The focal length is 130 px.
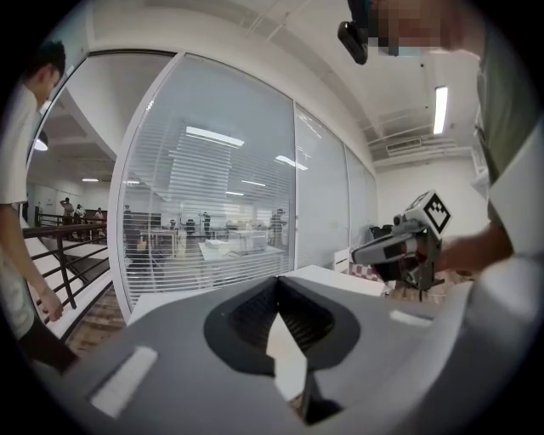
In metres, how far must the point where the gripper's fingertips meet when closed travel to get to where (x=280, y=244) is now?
0.80

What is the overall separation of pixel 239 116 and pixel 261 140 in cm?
22.4

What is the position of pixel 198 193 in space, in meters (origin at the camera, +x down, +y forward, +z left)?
(-0.117, 0.602, 0.391)

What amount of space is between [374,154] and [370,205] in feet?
5.78

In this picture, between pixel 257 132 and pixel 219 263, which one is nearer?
pixel 219 263

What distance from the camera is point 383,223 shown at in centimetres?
285.9

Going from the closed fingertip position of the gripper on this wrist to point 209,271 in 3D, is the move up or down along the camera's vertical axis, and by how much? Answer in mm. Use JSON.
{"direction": "down", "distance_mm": 241}

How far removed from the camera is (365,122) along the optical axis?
84.64 inches

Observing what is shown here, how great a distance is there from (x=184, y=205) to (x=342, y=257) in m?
1.45

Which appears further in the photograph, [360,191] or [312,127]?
[360,191]

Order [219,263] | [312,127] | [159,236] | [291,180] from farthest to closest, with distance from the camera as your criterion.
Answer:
[312,127], [291,180], [219,263], [159,236]

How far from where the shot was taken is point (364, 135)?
2.54 m

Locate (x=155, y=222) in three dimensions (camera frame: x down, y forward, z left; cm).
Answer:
(3.0, 47.2, 55.6)

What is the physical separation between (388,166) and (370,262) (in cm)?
431.5

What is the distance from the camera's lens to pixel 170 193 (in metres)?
0.52

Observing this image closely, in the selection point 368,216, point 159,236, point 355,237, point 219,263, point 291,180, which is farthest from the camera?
point 368,216

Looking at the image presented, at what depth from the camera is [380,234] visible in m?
2.09

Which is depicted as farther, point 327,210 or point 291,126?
point 327,210

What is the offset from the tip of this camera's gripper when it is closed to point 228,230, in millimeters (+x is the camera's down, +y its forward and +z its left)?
(29, 575, 263)

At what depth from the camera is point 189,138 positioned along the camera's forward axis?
55.6cm

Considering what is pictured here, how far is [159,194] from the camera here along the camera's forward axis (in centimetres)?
48.7

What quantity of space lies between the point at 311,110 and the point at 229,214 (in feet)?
4.83

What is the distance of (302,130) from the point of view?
108.0cm

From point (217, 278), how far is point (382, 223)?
397.9 cm

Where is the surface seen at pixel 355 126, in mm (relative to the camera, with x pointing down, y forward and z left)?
(-1993, 2208, -1807)

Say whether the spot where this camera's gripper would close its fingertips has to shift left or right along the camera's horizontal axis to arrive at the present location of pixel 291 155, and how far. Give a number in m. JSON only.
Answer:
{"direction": "right", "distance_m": 0.138}

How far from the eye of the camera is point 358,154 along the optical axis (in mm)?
2060
